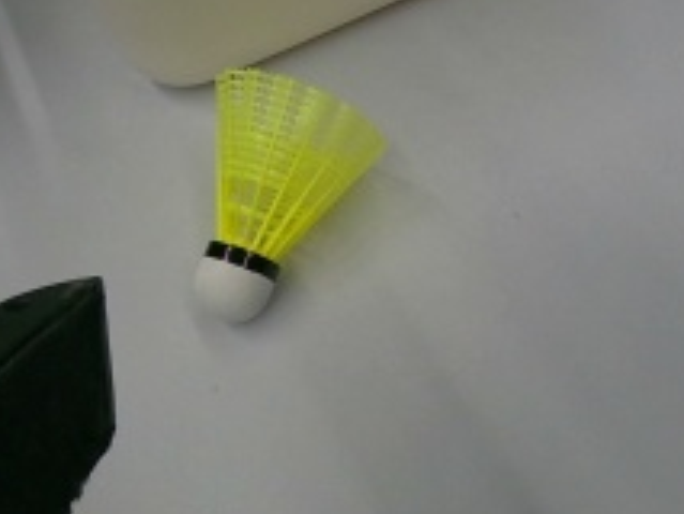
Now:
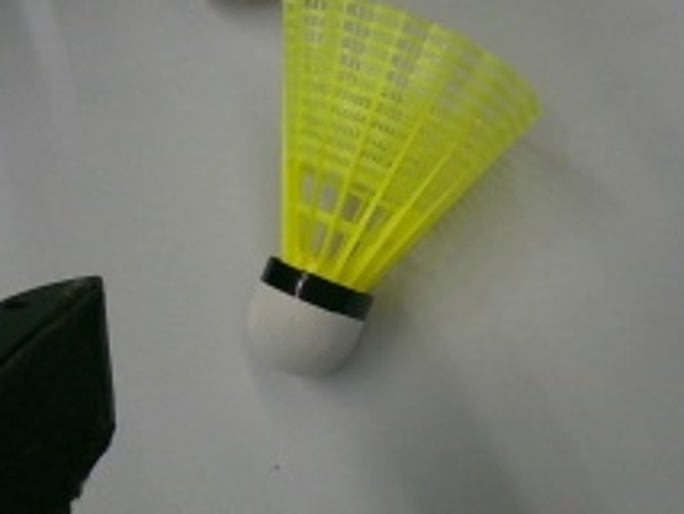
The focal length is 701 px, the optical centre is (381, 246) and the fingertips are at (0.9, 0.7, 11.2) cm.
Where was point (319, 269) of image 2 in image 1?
[243, 243]
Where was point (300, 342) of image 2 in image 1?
[230, 292]
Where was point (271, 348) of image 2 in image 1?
[209, 298]
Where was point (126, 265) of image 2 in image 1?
[100, 265]
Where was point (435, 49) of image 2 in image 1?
[311, 101]
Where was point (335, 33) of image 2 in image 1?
[250, 94]
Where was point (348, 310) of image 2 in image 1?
[264, 271]
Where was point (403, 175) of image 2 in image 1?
[295, 180]
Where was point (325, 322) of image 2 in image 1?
[248, 279]
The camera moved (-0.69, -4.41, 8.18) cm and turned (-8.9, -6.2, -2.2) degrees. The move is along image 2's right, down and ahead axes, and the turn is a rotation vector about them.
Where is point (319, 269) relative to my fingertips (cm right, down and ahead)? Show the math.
Same point in image 1: (243, 243)
Lens distortion: small
Corrected for the turn = (243, 243) rotated by (8.9, 6.2, 2.2) degrees = (322, 130)
Parallax in y = 130 - 269 = -139 px
Pixels from centre = 130 - 246 = -116 px
Depth = (focal length * move down - pixels from centre * move ahead) / parallax = (701 * (-4.41) - (-116) * 8.18) / (-139) = (-3091.41 - (-948.88)) / (-139) = -2142.53 / (-139) = 15.4 cm
Right of the camera = (x - centre x) * depth / focal length = (319 - 381) * 15.4 / 701 = -1.4 cm
Down from the camera = (y - centre y) * depth / focal length = (269 - 246) * 15.4 / 701 = 0.5 cm
From the fingertips = (right, down, depth) - fingertips = (-1.4, 0.5, 15.4) - (0.9, 0.7, 11.2) = (-2.3, -0.2, 4.2) cm
Would closing now pinch that exact spot? no
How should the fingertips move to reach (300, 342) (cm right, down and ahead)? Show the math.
Same point in image 1: (230, 292)
Lens distortion: small
Corrected for the turn = (230, 292) rotated by (8.9, 6.2, 2.2) degrees = (308, 179)
Parallax in y = 179 - 342 = -163 px
Pixels from centre = 179 - 246 = -67 px
Depth = (focal length * move down - pixels from centre * move ahead) / parallax = (701 * (-4.41) - (-67) * 8.18) / (-163) = (-3091.41 - (-548.06)) / (-163) = -2543.35 / (-163) = 15.6 cm
Right of the camera = (x - centre x) * depth / focal length = (300 - 381) * 15.6 / 701 = -1.8 cm
Down from the camera = (y - centre y) * depth / focal length = (342 - 246) * 15.6 / 701 = 2.1 cm
From the fingertips = (right, down, depth) - fingertips = (-1.8, 2.1, 15.6) - (0.9, 0.7, 11.2) = (-2.7, 1.4, 4.4) cm
Would closing now pinch that exact spot? no
